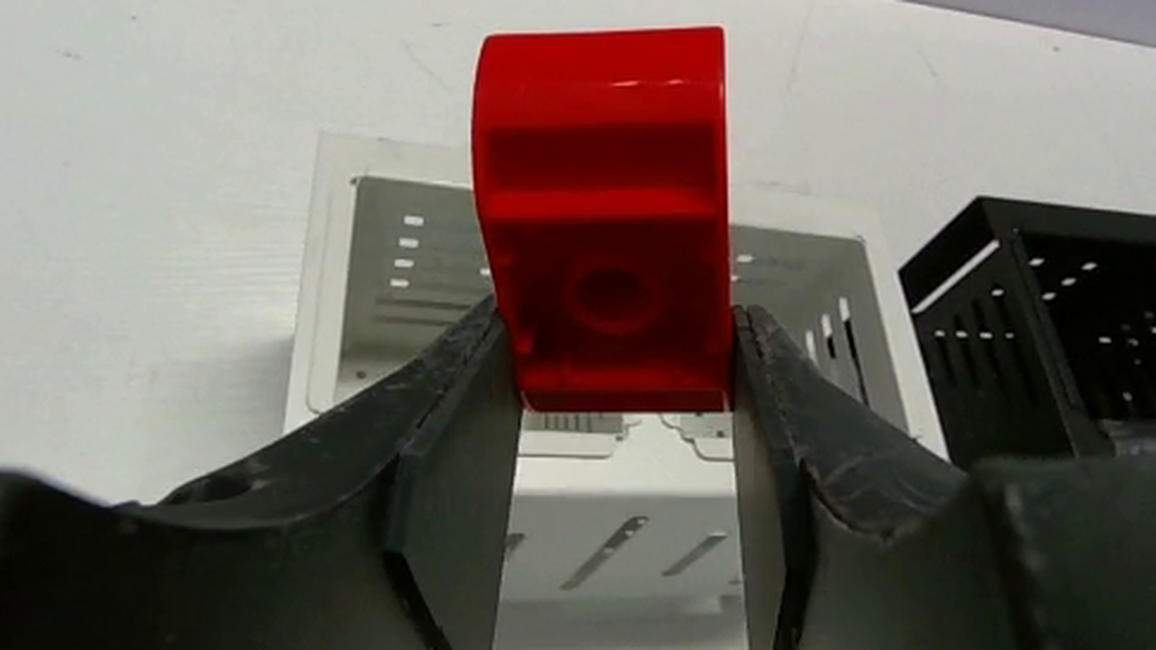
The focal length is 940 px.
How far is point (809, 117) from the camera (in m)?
0.542
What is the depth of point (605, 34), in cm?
12.1
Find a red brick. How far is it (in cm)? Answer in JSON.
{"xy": [602, 213], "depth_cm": 11.9}
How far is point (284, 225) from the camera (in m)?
0.392
